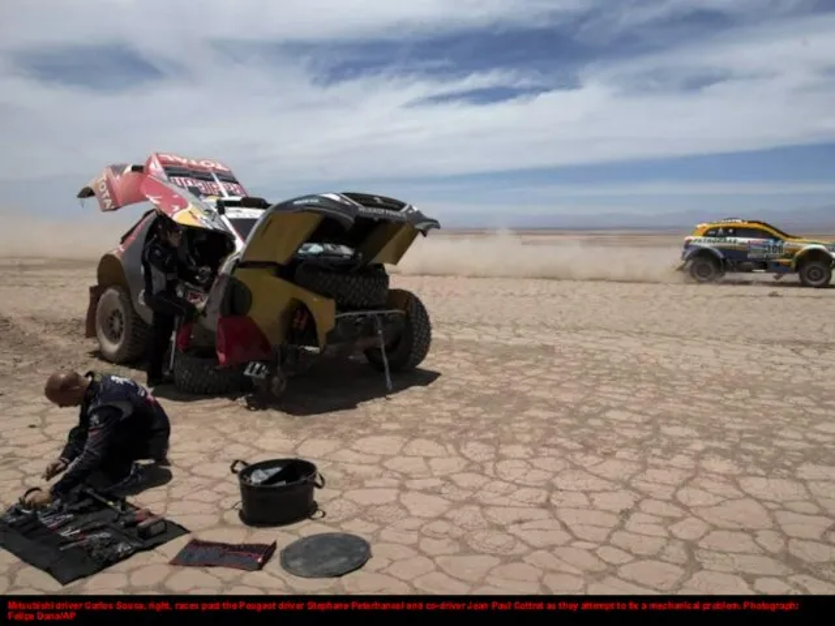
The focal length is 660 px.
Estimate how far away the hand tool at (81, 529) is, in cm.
390.5
